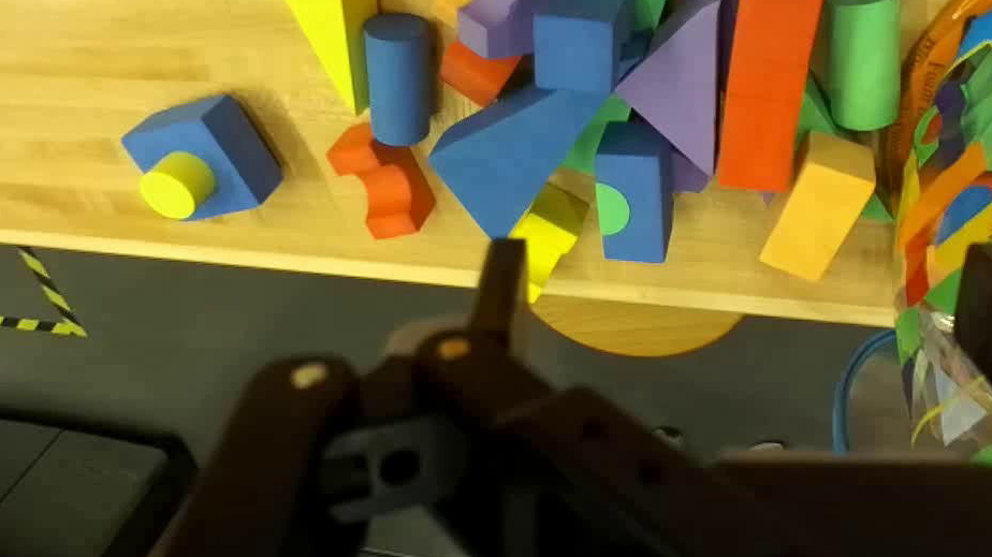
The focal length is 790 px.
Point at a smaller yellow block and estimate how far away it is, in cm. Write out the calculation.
Position in the image: (177, 182)
Edge pixels: (153, 209), (202, 159)
Apparent size = sqrt((202 - 153)**2 + (209 - 159)**2) = 70 px
True size ~ 4.9 cm
Distance = focal length * true size / apparent size = 790 * 4.9 / 70 = 55.3 cm
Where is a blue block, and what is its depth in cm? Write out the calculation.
Position in the image: (206, 129)
Edge pixels: (170, 109), (238, 211)
Apparent size = sqrt((238 - 170)**2 + (211 - 109)**2) = 123 px
True size ~ 8.2 cm
Distance = focal length * true size / apparent size = 790 * 8.2 / 123 = 52.7 cm
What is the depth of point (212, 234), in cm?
66.4
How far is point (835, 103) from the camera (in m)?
0.435
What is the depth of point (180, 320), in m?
2.351
